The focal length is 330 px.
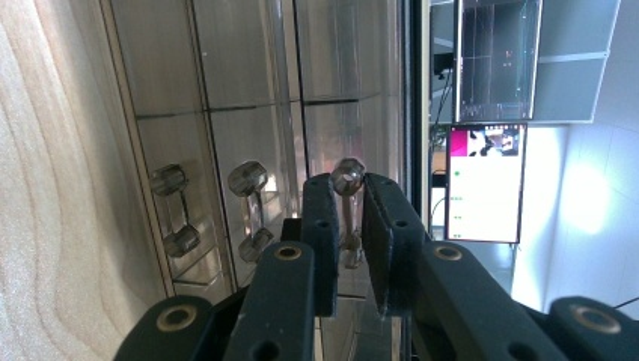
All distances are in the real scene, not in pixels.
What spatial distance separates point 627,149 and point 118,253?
3.484 meters

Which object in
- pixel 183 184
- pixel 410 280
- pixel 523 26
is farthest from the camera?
pixel 523 26

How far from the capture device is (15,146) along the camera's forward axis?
91mm

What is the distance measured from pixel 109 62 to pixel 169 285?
0.305 feet

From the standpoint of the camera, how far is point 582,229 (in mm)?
2883

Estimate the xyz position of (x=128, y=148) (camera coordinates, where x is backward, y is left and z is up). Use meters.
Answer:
(-0.126, 0.073, 0.013)

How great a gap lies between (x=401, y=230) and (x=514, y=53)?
2108 millimetres

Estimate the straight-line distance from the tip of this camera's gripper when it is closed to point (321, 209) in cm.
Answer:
2.6

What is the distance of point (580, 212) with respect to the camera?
2868 millimetres

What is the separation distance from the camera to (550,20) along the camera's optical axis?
1850mm

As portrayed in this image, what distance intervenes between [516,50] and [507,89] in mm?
208

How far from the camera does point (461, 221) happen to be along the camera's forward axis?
6.505 feet

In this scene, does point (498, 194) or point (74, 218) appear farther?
point (498, 194)

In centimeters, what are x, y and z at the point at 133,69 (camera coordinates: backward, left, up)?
(-11.9, 6.8, 4.1)

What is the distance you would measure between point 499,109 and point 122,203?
206.1 centimetres

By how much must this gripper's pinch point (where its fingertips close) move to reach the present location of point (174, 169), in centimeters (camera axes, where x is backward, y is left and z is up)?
(-1.2, 6.4, 1.3)

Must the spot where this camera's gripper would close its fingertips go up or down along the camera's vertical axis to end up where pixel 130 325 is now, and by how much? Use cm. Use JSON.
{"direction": "down", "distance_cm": 4.8}

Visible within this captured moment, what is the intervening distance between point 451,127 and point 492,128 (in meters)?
0.216

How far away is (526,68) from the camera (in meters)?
1.761

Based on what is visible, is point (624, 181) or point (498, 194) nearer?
point (498, 194)

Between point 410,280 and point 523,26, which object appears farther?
point 523,26

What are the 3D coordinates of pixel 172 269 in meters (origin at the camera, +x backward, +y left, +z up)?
(-0.141, 0.063, -0.039)

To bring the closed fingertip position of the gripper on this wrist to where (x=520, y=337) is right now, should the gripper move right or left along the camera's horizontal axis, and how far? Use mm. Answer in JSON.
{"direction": "right", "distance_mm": 21}

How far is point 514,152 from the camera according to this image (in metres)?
1.823

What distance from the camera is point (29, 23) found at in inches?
3.68

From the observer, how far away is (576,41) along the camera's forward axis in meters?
1.847

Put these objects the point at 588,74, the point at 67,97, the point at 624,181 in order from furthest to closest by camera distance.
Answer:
the point at 624,181, the point at 588,74, the point at 67,97
